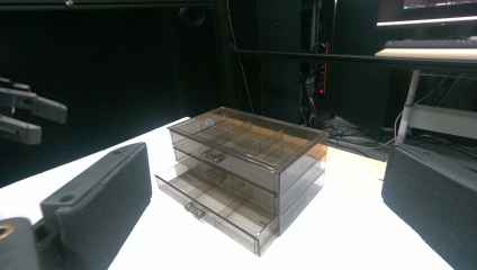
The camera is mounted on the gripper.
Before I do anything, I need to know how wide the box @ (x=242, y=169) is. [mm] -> 254
